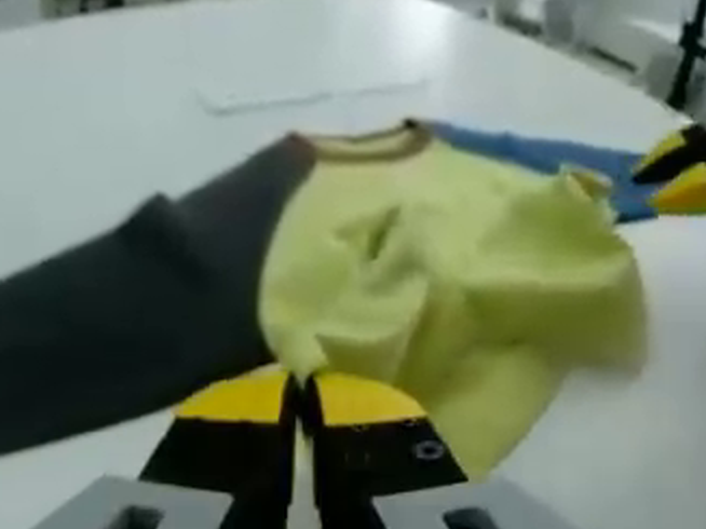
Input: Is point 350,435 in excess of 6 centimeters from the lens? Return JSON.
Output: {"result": true}
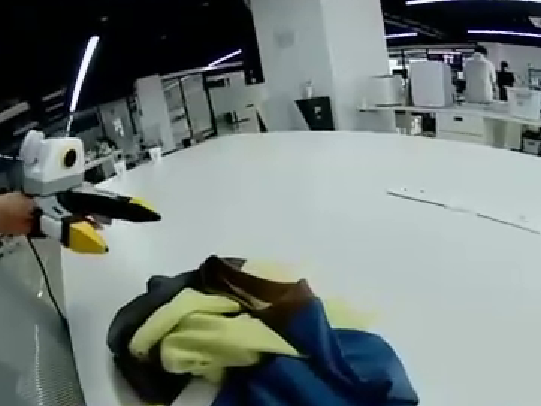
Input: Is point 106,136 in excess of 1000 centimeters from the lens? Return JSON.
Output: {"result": false}
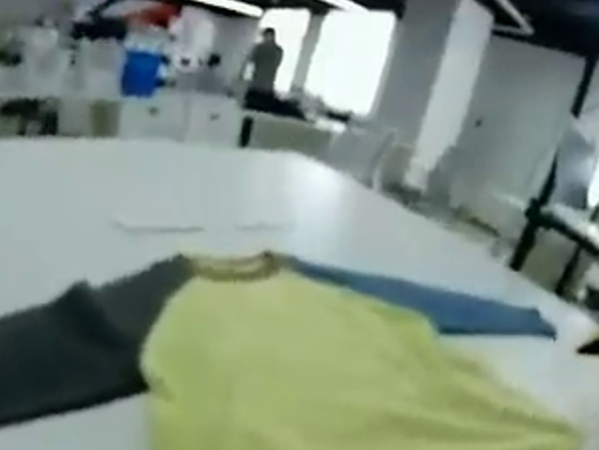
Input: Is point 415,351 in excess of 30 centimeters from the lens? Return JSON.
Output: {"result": true}
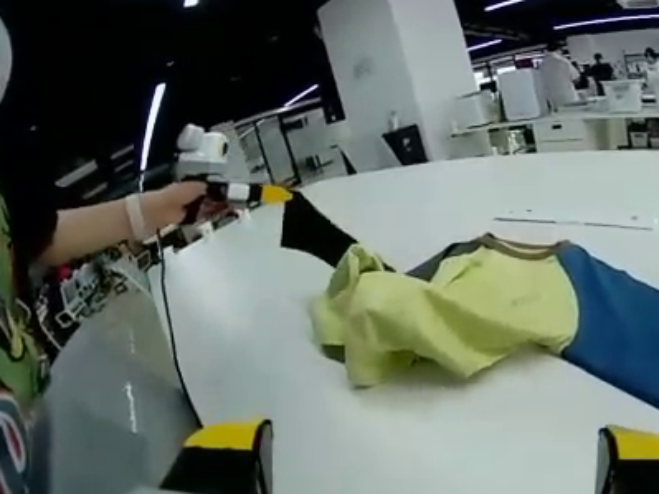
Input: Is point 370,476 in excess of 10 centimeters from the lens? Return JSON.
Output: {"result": true}
